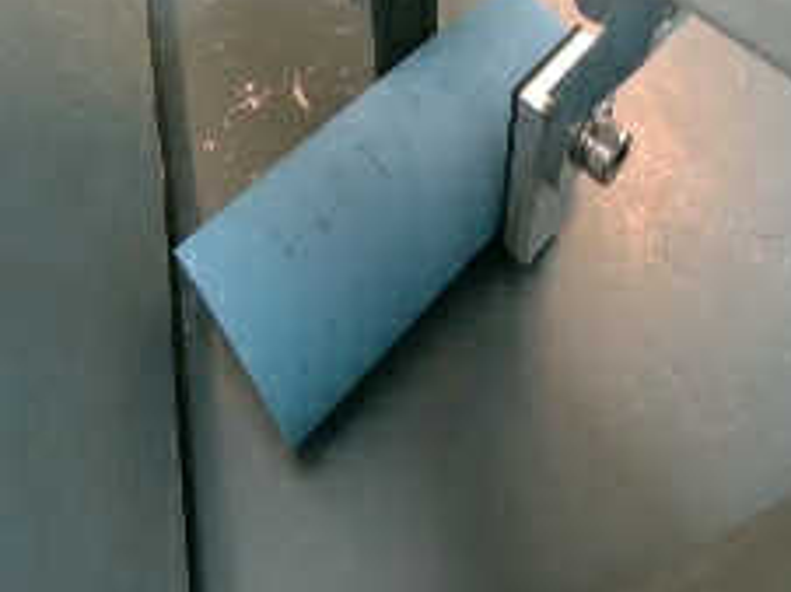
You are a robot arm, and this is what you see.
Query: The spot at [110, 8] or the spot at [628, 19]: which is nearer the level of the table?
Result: spot at [110, 8]
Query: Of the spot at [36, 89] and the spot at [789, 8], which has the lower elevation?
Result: spot at [36, 89]
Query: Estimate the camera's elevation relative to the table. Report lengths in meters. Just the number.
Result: 0.116
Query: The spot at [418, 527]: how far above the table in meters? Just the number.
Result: 0.000
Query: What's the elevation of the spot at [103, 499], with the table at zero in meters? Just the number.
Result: 0.021
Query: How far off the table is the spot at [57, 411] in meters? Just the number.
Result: 0.026
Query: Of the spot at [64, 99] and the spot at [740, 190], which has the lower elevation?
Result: spot at [740, 190]
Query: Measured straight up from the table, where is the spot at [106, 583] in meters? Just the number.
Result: 0.020
